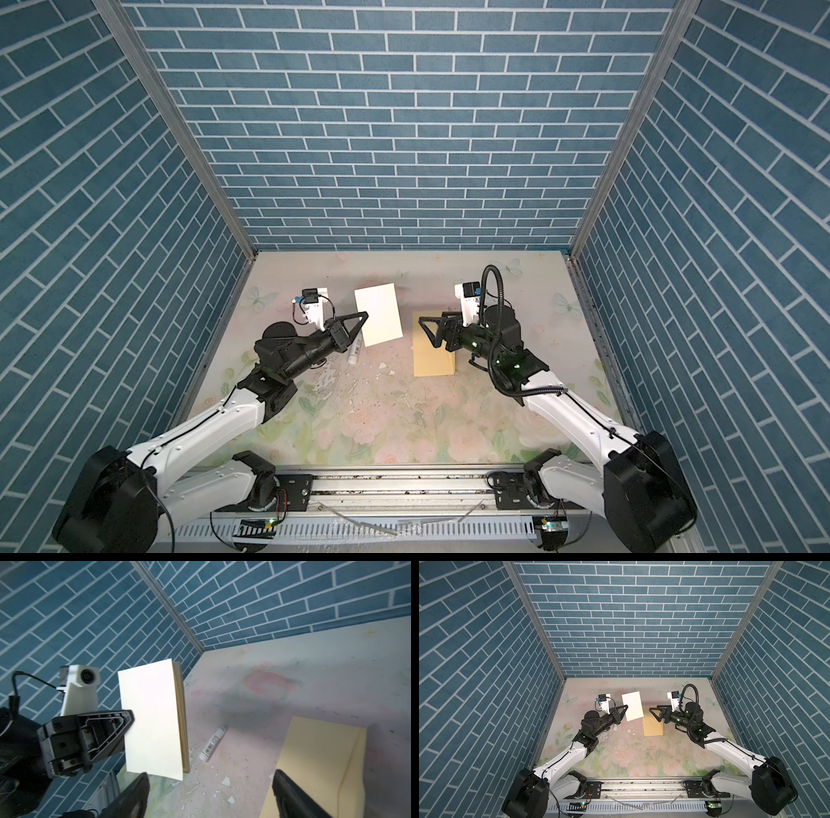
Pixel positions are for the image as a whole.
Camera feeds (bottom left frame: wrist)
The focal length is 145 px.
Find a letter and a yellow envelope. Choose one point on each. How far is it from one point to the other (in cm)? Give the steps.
Letter: pixel (151, 716), depth ≈ 18.3 cm
Yellow envelope: pixel (311, 761), depth ≈ 25.5 cm
Difference across the image ≈ 26.8 cm
Depth difference = 25.5 − 18.3 = 7.2 cm
Straight-line distance = √(difference across the image² + depth difference²) = √(26.8² + 7.2²) = 27.8 cm
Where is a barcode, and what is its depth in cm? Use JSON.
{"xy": [213, 743], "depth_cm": 38.4}
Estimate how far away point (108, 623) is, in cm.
59.8
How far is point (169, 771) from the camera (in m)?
0.174
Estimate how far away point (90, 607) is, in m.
0.557
